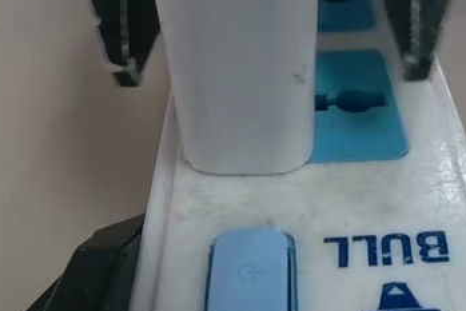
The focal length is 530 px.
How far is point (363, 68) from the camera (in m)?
0.108
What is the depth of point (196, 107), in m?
0.083
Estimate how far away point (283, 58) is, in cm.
7.7
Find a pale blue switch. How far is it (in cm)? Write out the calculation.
Location: (249, 298)
Opposite edges: (207, 288), (289, 288)
Apparent size = 289 - 207 = 82 px
True size ≈ 1.1 cm
Distance from the camera = focal length * true size / apparent size = 530 * 1.1 / 82 = 7.1 cm
